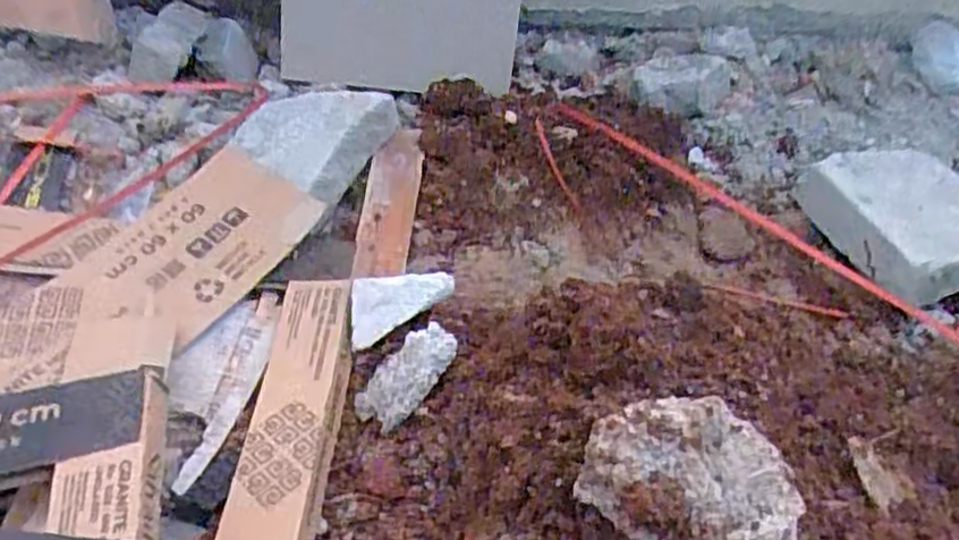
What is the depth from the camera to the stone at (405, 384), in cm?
73.9
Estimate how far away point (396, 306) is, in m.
0.806
